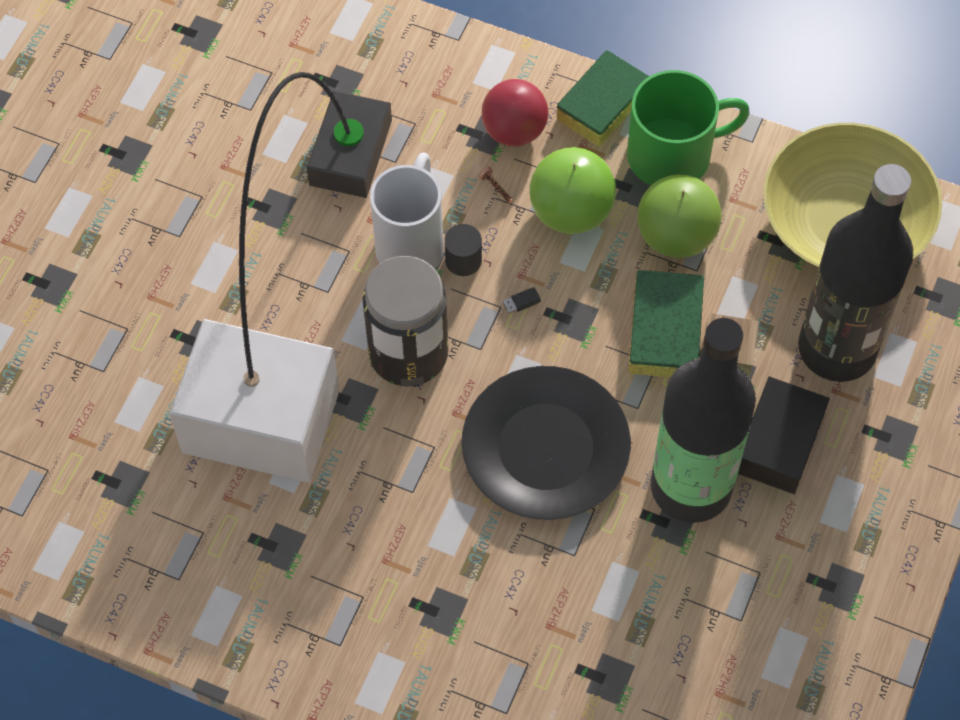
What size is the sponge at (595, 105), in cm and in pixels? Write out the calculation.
True size ~ 9.1 cm
Endpoints: (574, 130), (631, 65)
Size in pixels = sqrt((631 - 574)**2 + (130 - 65)**2) = 86 px
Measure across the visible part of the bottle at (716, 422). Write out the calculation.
True size ~ 7.4 cm
Endpoints: (663, 409), (748, 430)
Size in pixels = sqrt((748 - 663)**2 + (430 - 409)**2) = 88 px
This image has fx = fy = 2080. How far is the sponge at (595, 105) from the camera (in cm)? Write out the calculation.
Distance from the camera = focal length * true size / size in pixels = 2080 * 9.1 / 86 = 220.1 cm
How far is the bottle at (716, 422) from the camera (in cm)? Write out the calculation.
Distance from the camera = focal length * true size / size in pixels = 2080 * 7.4 / 88 = 174.9 cm
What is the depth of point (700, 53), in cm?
298.6
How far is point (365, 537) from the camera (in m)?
1.892
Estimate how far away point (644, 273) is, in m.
1.983
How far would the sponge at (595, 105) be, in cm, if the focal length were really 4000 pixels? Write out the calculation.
Distance from the camera = focal length * true size / size in pixels = 4000 * 9.1 / 86 = 423.3 cm
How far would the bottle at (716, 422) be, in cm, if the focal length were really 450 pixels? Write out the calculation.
Distance from the camera = focal length * true size / size in pixels = 450 * 7.4 / 88 = 37.8 cm
